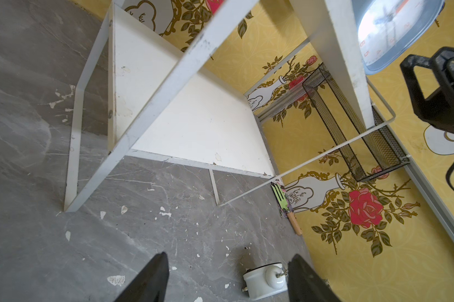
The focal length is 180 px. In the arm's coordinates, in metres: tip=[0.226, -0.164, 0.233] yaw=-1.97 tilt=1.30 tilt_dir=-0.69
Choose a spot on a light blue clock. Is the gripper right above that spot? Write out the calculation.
Light blue clock: at (392, 23)
Where the gripper would land: (85, 300)
Offset right in the image ≈ 0.093 m
Offset up in the image ≈ 0.205 m
Image right, in the arm's axes = (cos(yaw), sin(yaw)) = (cos(-1.97), sin(-1.97)) = (-0.389, -0.921)
Image up, in the arm's axes = (-sin(yaw), cos(yaw)) = (0.921, -0.389)
Move = offset right · image right + offset up · image up = 0.093 · (-0.389, -0.921) + 0.205 · (0.921, -0.389) = (0.153, -0.165) m
Target = tip + move = (0.226, -0.164) + (0.153, -0.165) = (0.379, -0.329) m
Length of the move = √(0.153² + (-0.165)²) = 0.225 m
Lined up (within 0.02 m)? 0.225 ≥ 0.02, so no
